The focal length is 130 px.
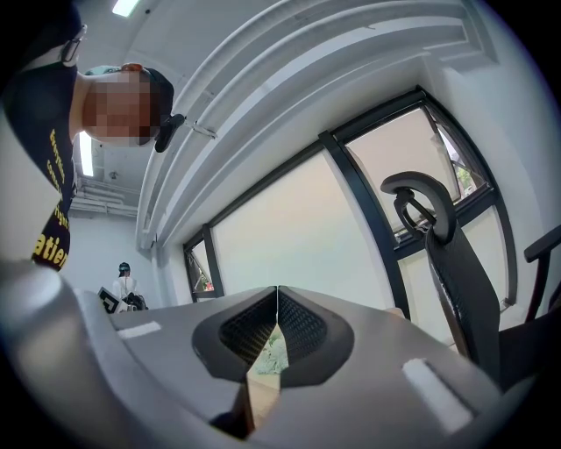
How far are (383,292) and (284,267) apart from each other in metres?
0.723

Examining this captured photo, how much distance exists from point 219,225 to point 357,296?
1.546 m

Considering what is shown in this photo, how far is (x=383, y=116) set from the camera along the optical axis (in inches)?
23.74

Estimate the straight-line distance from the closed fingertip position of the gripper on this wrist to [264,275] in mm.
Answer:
1116

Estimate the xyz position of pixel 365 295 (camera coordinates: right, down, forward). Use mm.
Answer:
(548, 466, 698)

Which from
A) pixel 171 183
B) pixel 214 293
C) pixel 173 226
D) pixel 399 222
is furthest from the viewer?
pixel 173 226

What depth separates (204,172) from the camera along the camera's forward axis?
1.092m

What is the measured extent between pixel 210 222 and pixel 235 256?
0.590 m

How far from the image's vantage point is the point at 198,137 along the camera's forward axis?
2.459 ft

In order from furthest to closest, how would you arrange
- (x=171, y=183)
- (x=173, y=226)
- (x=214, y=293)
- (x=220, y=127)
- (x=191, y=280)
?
(x=191, y=280)
(x=173, y=226)
(x=214, y=293)
(x=171, y=183)
(x=220, y=127)

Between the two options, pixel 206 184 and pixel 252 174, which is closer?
pixel 252 174

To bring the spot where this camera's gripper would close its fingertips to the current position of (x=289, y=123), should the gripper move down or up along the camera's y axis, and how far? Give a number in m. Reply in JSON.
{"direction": "up", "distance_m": 0.645}

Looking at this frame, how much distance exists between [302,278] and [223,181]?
38.21 inches

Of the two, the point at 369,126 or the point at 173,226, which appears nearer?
the point at 369,126

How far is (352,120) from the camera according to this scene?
71.1 centimetres

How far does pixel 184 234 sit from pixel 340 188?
6.567 ft

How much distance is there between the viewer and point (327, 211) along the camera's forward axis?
88.3 cm

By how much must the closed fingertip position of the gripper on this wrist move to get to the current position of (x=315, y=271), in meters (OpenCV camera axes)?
(0.256, 0.298, 0.788)

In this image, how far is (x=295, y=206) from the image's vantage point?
1.012 metres

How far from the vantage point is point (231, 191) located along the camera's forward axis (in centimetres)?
116.3

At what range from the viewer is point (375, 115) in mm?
619

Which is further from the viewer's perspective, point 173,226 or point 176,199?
point 173,226

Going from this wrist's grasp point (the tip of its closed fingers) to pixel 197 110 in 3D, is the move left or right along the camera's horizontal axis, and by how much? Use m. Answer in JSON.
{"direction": "left", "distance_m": 0.520}

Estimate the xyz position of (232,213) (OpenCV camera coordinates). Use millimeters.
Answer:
(-522, -95, 1411)

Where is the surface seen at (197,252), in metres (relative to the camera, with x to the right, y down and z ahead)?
(-1.307, 0.476, 1.882)

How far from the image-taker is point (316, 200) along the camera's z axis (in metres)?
0.930

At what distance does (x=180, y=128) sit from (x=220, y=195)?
2.088ft
